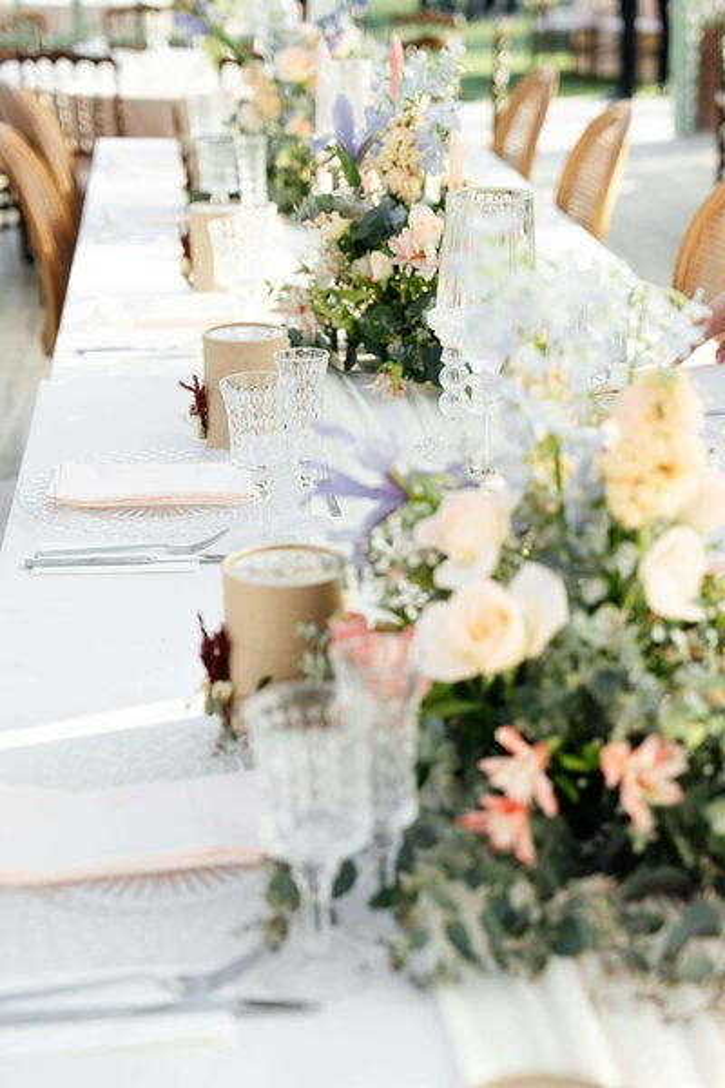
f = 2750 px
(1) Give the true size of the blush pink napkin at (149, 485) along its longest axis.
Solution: 0.2 m
